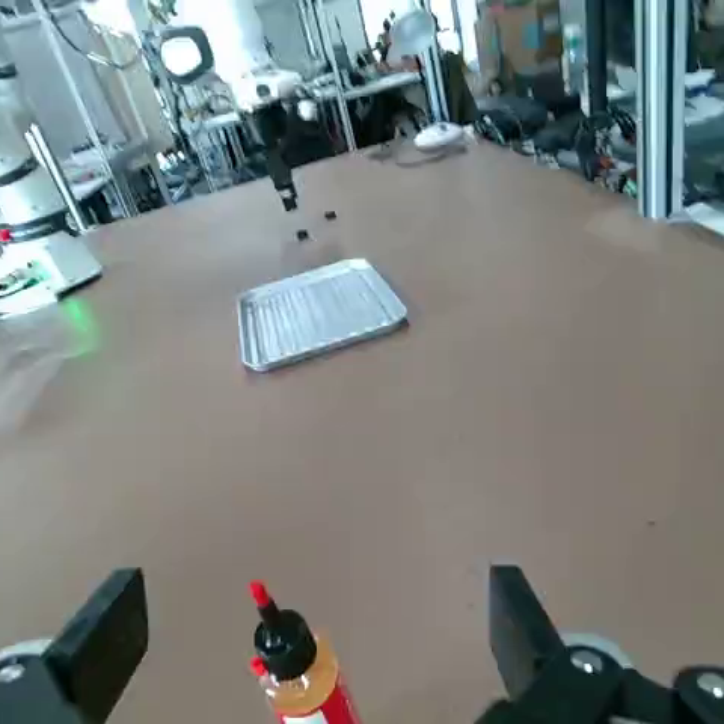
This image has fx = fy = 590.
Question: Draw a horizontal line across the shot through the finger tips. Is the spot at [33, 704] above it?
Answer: no

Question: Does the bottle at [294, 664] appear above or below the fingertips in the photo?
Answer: below

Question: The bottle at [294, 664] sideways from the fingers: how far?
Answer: 15 mm left

